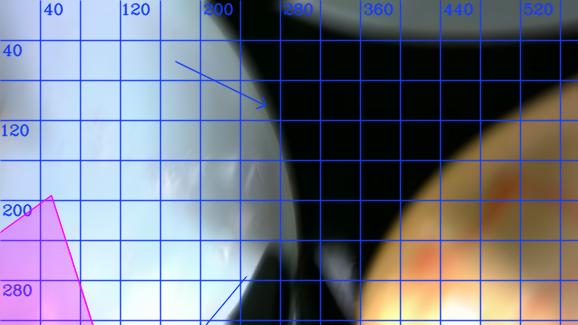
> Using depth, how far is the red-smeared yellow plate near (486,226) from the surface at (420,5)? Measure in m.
About 0.068 m.
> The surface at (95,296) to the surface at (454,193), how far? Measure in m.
About 0.136 m.
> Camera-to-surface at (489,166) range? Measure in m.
About 0.092 m.
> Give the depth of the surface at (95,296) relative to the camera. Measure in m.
About 0.122 m.
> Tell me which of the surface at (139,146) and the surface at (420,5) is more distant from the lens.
The surface at (139,146).
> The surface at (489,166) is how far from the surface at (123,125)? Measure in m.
About 0.119 m.
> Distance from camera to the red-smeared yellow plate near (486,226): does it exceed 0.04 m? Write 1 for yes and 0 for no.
1
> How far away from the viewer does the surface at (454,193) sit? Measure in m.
About 0.096 m.
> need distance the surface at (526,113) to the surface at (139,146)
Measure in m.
About 0.121 m.
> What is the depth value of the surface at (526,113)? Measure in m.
About 0.087 m.
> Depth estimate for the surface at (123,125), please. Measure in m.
About 0.108 m.
